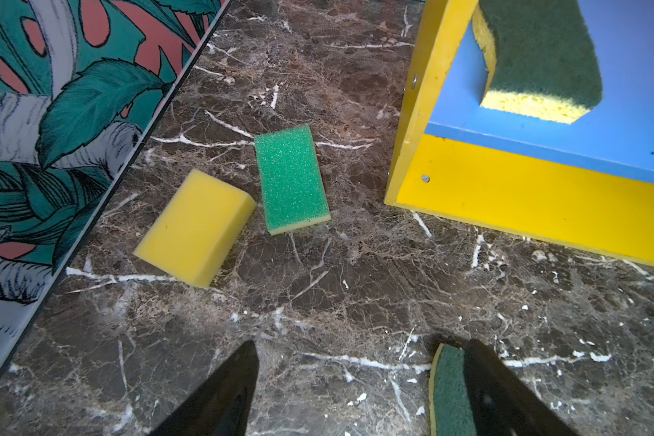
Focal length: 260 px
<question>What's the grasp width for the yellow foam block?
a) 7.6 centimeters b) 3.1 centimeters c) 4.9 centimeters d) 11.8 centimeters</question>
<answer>a)</answer>
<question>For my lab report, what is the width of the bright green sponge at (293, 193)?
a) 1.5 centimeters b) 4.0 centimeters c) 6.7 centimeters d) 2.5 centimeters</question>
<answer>c)</answer>
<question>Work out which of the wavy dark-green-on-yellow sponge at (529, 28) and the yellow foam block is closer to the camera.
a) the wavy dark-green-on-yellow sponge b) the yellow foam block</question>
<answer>a)</answer>
